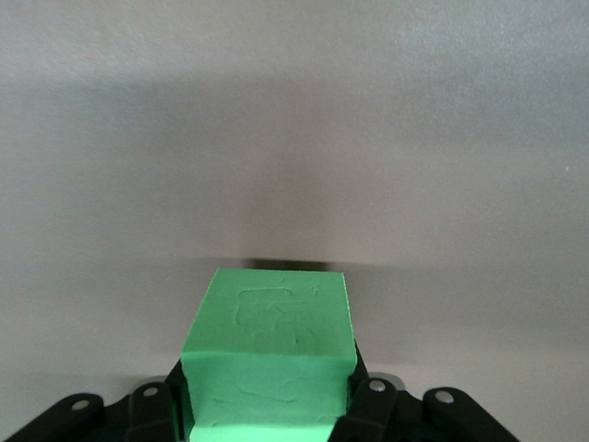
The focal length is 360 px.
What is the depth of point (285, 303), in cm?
14.3
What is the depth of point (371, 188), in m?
0.168
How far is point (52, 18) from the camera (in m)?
0.152
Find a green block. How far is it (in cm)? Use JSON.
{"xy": [269, 358], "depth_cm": 11.9}
